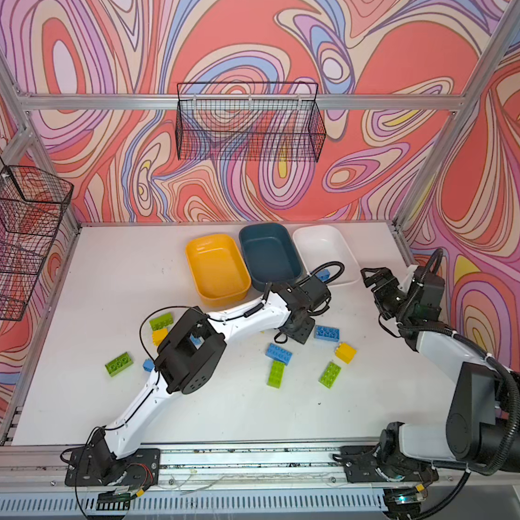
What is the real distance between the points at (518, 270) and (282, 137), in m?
0.690
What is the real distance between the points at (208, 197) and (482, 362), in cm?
91.2
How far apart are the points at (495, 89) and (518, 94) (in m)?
0.078
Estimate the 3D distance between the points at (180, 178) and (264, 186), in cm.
29.0
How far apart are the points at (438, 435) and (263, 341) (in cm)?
47.7
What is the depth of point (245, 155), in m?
1.096
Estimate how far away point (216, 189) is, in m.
1.188
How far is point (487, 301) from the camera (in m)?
0.857
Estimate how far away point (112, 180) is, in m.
1.147
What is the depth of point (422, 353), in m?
0.638
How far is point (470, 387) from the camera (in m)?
0.452
